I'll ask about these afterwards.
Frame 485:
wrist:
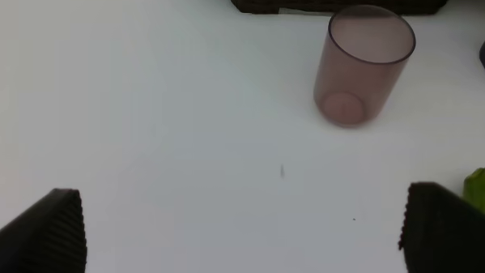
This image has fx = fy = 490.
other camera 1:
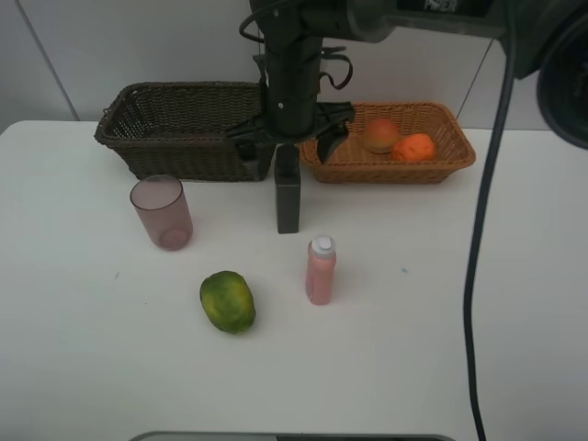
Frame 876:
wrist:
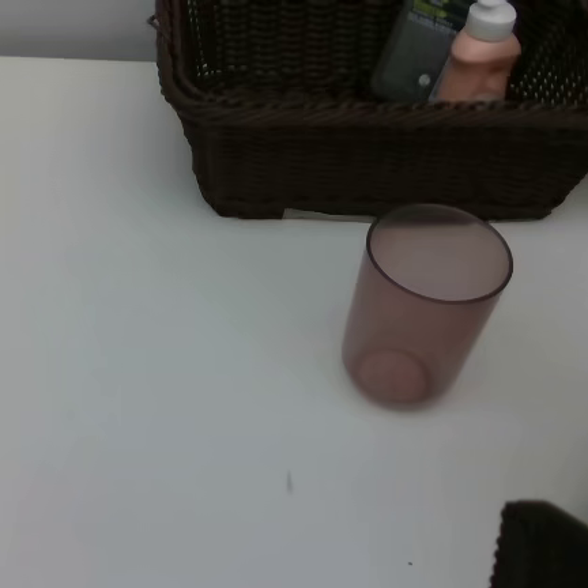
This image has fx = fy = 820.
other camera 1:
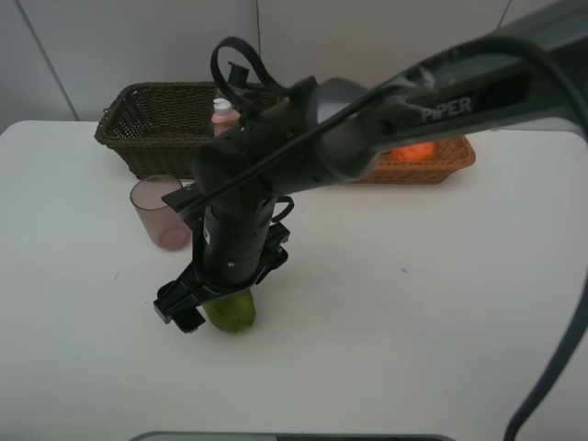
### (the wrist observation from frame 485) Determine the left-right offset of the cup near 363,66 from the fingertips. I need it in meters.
The lateral shift required before the jaws line up with the cup near 363,66 is 0.100 metres right.

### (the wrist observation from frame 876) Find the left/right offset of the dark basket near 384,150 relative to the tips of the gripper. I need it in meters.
The lateral shift required before the jaws line up with the dark basket near 384,150 is 0.105 metres right.

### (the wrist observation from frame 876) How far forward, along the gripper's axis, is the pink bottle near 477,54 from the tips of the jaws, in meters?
The approach-axis offset between the TCP and the pink bottle near 477,54 is 0.414 metres.

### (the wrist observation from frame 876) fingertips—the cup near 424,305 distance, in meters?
The gap between the jaw tips and the cup near 424,305 is about 0.275 metres.

